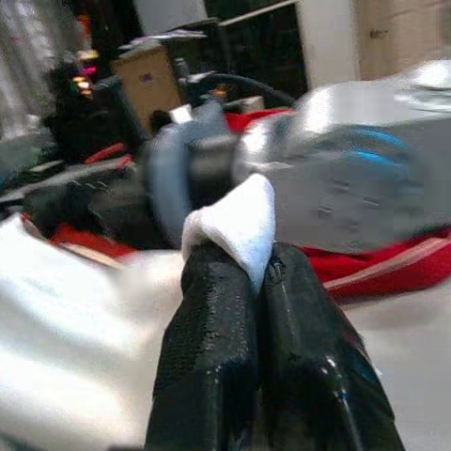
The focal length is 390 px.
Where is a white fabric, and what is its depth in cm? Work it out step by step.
Pixel: (239, 223)
Endpoints: (203, 207), (273, 240)
Apparent size = √((273 - 203)² + (240 - 207)²) = 77 px
True size ≈ 1.7 cm
Distance = focal length × true size / apparent size = 390 × 1.7 / 77 = 8.6 cm
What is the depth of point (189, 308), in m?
0.064
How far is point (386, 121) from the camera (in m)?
0.129
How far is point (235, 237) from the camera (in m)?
0.075
